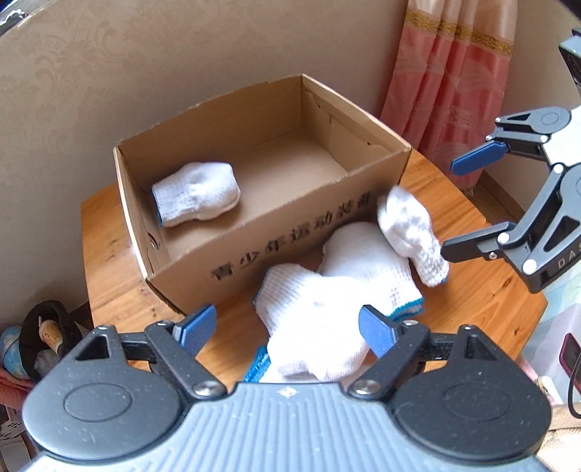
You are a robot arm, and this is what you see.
Query: Need to know if the open cardboard box seen at 276,214 is further from the camera than the spot at 512,243.
Result: yes
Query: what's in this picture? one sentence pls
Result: An open cardboard box and several white knitted items sit on a wooden table, with robot gripper parts in view at the bottom and right.
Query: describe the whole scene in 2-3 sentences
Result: A wooden table holds an open cardboard box with one white bundle inside and more white knitted items in front of it. A dark robot gripper fills the bottom of the view, and another robot arm reaches in from the right holding a white item. Behind the table are a greyish-beige wall and a reddish-pink curtain.
Query: I need the actual distance from the spot at 247,282 to the wooden table seen at 109,254, not the on-screen one. In cm, please.
Result: My estimate is 21.7 cm.
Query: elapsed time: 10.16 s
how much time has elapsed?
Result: 10.16 s have elapsed.
Query: Give me the depth of the spot at 338,276. In cm, please.
Result: I'd say 25.4 cm.
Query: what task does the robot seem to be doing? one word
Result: Packing
